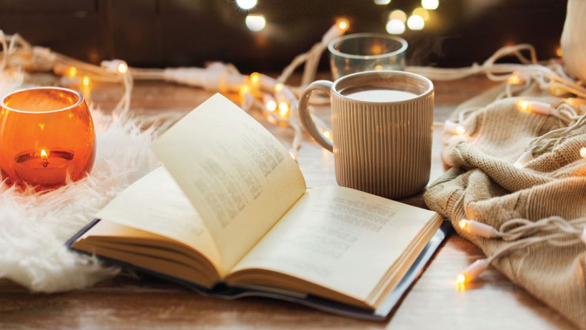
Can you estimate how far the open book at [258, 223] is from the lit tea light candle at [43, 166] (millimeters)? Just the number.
191
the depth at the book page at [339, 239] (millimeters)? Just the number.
645
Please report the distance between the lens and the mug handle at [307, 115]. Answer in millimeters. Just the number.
752
